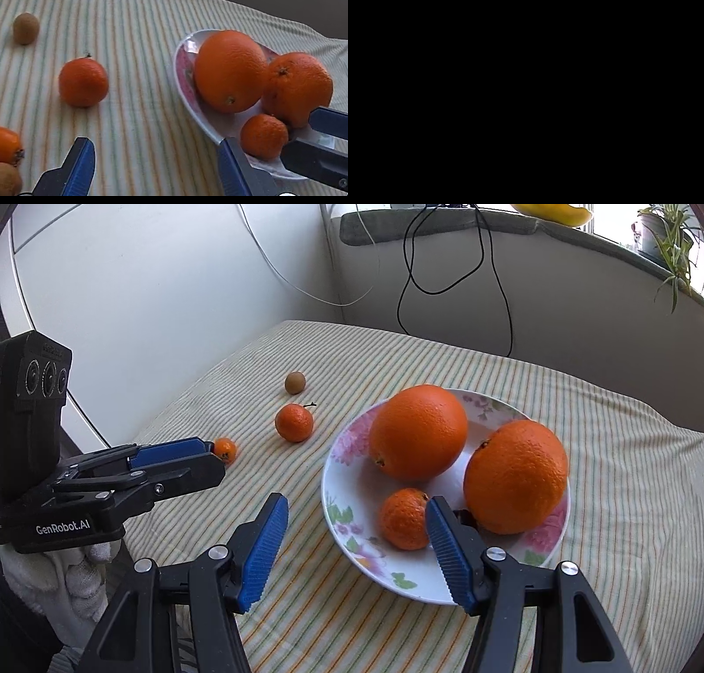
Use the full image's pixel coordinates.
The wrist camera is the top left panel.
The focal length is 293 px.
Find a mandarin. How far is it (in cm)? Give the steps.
Location: (83, 83)
Opposite edges: (76, 58), (89, 107)
Apparent size = sqrt((89 - 76)^2 + (107 - 58)^2) = 51 px
Real size: about 3.5 cm
Distance from the camera = focal length * real size / apparent size = 293 * 3.5 / 51 = 20.1 cm
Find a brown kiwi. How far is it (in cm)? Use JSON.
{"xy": [26, 28], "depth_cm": 22.8}
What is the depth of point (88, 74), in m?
0.197
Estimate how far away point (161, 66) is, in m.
0.275
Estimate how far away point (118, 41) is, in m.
0.279
